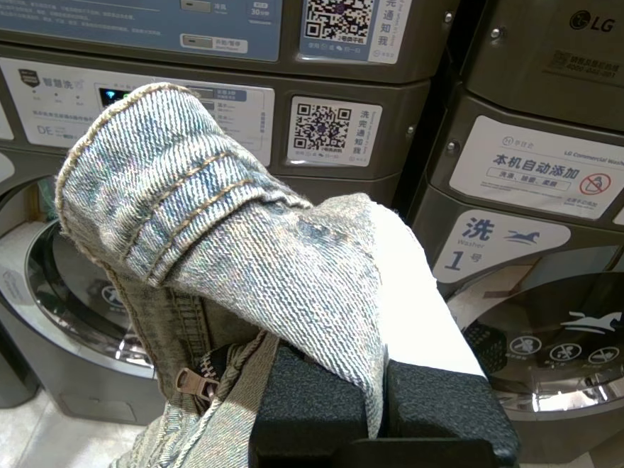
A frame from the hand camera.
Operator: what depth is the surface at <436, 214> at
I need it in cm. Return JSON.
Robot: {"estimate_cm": 61.2}
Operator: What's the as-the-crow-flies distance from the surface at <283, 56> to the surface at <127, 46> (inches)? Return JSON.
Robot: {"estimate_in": 6.0}
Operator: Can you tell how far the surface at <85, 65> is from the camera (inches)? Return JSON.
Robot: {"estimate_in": 18.5}
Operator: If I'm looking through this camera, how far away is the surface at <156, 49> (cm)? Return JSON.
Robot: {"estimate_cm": 45.7}
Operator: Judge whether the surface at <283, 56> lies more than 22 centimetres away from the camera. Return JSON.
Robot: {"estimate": true}
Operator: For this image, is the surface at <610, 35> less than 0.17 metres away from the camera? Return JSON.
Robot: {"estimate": false}
